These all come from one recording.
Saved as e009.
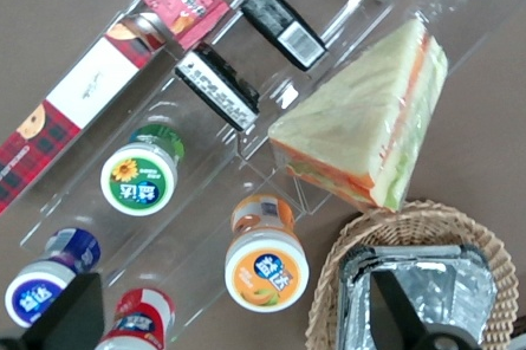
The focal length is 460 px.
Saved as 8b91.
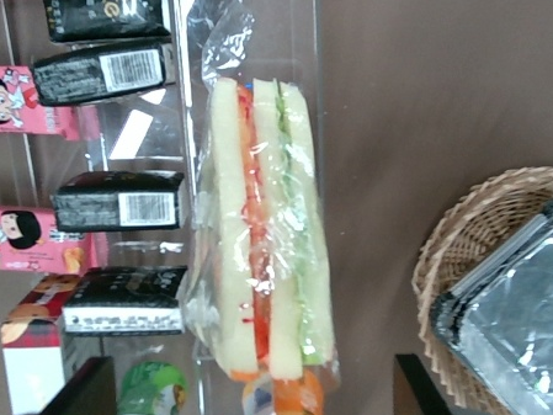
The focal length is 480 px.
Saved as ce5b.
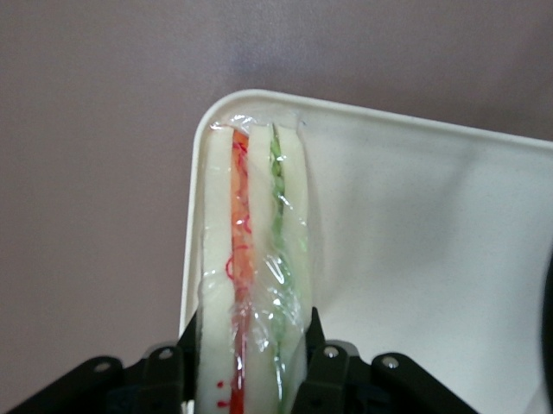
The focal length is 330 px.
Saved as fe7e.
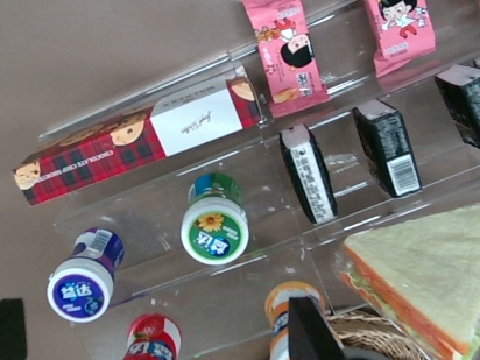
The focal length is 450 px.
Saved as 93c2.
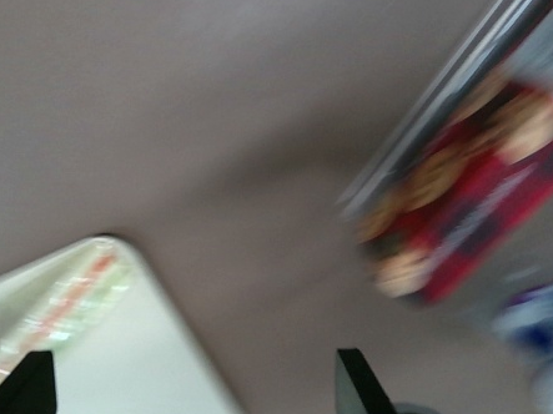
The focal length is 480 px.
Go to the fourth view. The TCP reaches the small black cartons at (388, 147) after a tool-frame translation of 16.9 cm right, 2.7 cm up and 21.2 cm forward.
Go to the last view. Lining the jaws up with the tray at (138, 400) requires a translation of 8.6 cm left and 20.8 cm down.
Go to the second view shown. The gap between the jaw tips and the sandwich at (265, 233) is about 6.0 cm.
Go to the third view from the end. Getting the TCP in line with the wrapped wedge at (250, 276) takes 0.1 cm left and 3.0 cm up.
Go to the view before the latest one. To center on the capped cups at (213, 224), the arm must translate right.
